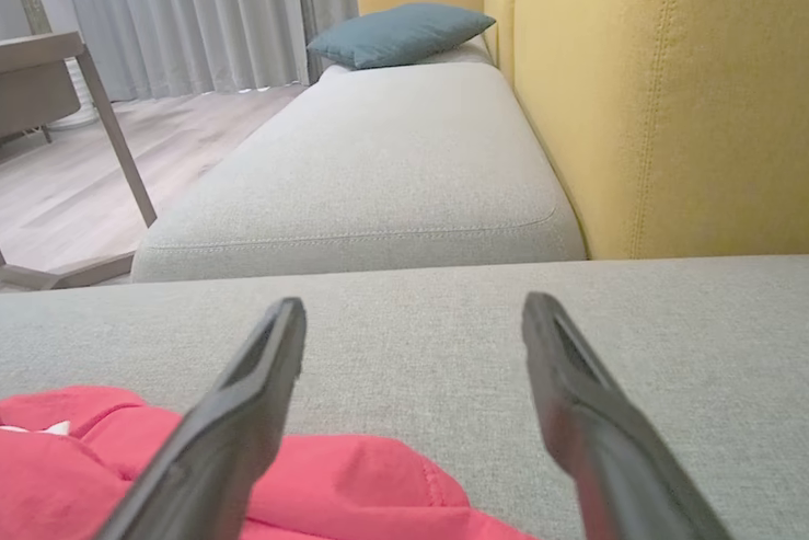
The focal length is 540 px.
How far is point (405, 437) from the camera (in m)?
0.270
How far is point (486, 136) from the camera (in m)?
0.838
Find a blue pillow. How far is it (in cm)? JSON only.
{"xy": [388, 37], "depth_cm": 161.3}
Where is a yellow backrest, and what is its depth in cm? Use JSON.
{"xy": [752, 13], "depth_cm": 42.8}
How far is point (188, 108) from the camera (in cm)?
339.3
